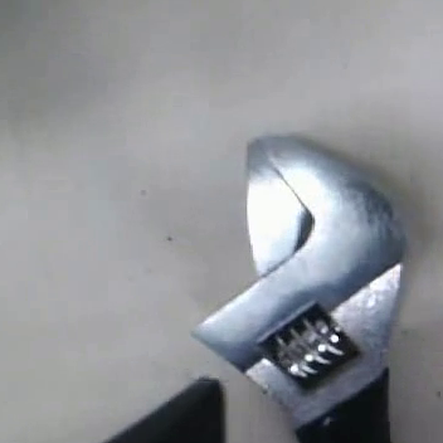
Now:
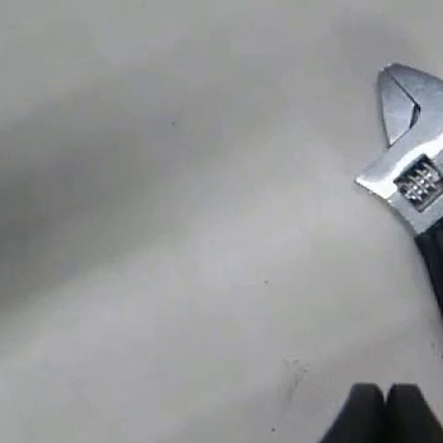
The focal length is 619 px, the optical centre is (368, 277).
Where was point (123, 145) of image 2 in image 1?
out of view
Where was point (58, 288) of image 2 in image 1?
out of view
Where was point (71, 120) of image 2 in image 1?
out of view
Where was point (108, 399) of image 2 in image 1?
out of view
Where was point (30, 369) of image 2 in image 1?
out of view
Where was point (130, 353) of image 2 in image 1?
out of view
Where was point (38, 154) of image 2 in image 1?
out of view
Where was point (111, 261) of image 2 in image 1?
out of view
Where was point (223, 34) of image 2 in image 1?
out of view
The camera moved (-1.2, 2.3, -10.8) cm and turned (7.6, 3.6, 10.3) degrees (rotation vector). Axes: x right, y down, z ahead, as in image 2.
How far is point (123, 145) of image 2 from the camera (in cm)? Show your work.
Match in image 1: out of view, so can't triangulate
Estimated depth ≈ 23.8 cm
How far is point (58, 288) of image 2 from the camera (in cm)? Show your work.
Match in image 1: out of view, so can't triangulate
Estimated depth ≈ 24.0 cm
